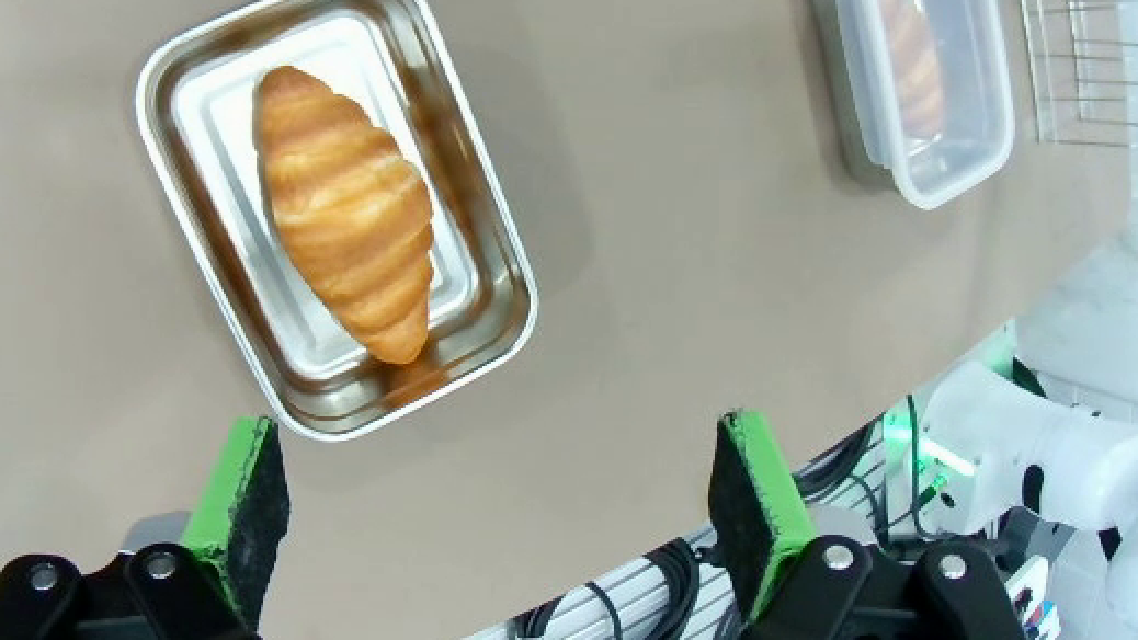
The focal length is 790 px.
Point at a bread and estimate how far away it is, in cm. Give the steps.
Location: (349, 202)
Edge pixels: (259, 90), (426, 313)
Size in the image = sqrt((426 - 259)^2 + (313 - 90)^2) = 279 px
Real size ≈ 12.6 cm
Distance = focal length * real size / size in the image = 790 * 12.6 / 279 = 35.7 cm
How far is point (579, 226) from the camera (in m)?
0.418
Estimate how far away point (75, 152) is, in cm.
32.9
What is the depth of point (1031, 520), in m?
0.798
